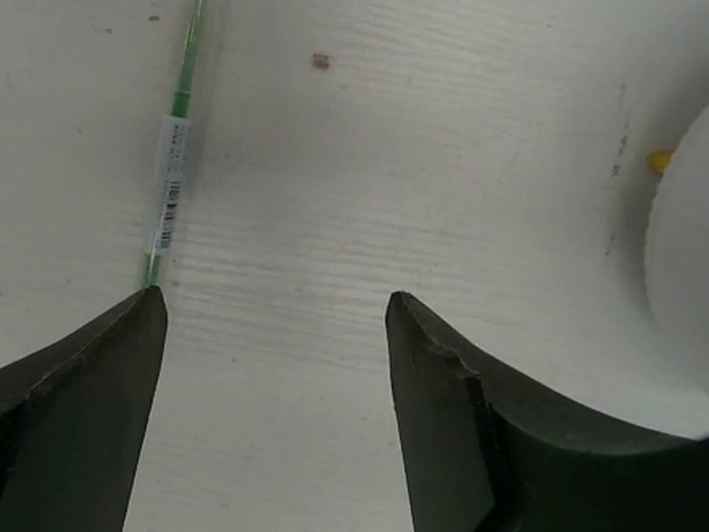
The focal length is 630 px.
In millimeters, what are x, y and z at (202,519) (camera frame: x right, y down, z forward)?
(-64, 107, 266)

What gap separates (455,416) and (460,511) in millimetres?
12

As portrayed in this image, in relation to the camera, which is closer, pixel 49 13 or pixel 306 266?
pixel 49 13

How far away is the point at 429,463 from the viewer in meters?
0.11

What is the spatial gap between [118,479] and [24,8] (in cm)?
15.6

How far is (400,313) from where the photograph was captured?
137 millimetres

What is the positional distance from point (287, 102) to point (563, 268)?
0.12 meters

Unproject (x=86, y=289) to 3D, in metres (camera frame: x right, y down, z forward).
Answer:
(-0.098, 0.009, 0.224)

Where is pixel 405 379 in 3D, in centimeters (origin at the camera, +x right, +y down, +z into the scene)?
(1.0, 2.3, 12.9)

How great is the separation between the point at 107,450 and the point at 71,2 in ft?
0.50

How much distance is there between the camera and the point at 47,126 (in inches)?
7.95

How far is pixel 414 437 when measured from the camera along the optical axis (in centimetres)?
12.0

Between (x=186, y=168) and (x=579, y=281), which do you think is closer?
(x=186, y=168)

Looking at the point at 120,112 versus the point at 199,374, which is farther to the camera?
the point at 199,374

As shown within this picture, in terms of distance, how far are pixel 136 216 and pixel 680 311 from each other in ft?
0.60

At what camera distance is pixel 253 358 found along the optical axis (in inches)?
9.55

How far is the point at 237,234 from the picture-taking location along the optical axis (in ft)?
0.73

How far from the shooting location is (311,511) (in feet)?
0.89

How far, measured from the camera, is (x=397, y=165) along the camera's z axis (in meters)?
0.22

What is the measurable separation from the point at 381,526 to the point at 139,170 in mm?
181

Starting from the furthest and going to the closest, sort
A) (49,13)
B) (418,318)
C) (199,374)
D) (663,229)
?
(199,374) > (663,229) > (49,13) > (418,318)

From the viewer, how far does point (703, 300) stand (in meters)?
0.19

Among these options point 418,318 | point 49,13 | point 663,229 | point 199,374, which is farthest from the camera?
point 199,374
